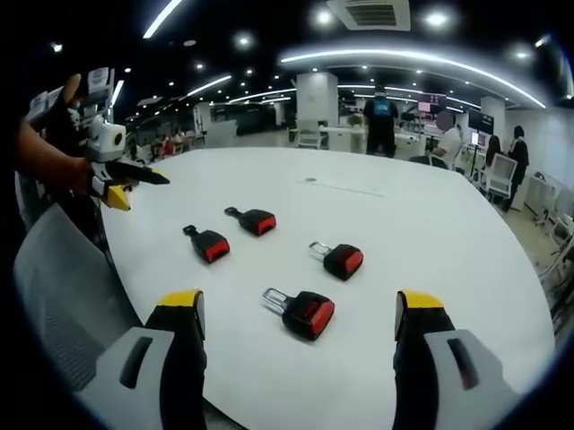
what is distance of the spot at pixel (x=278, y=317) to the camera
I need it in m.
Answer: 0.21m
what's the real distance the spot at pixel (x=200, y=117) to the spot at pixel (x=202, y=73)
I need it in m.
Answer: 1.58m
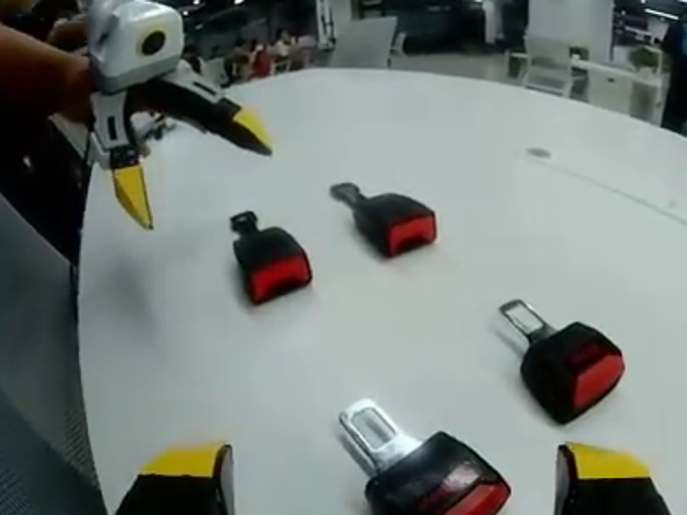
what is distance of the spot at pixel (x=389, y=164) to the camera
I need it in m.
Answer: 0.49m
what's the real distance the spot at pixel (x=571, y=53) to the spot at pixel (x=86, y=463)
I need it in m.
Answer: 3.75m
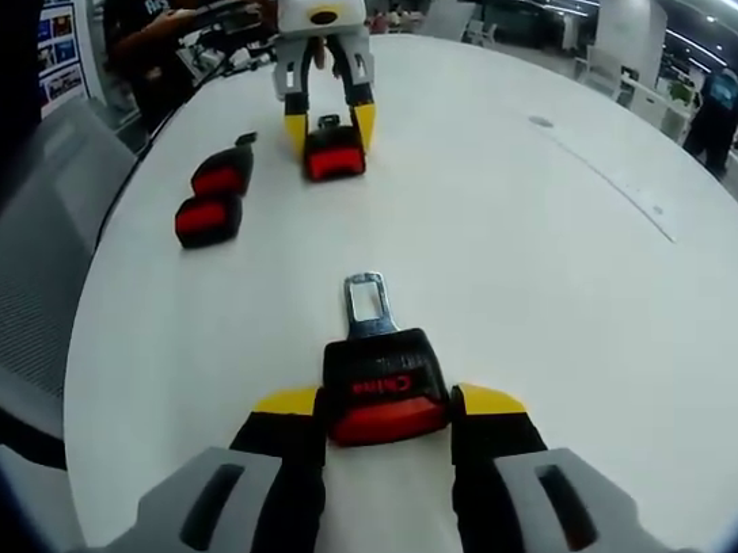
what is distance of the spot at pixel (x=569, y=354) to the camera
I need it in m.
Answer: 0.13m
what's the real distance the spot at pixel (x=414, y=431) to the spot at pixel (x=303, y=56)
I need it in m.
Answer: 0.30m
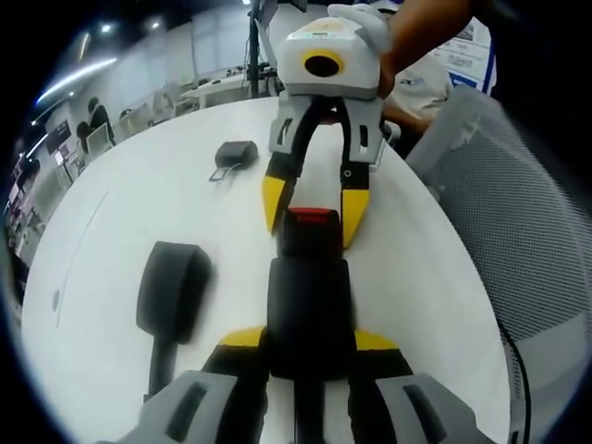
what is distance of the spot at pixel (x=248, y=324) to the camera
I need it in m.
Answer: 0.13m
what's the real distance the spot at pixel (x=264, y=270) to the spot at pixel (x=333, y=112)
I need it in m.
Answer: 0.17m
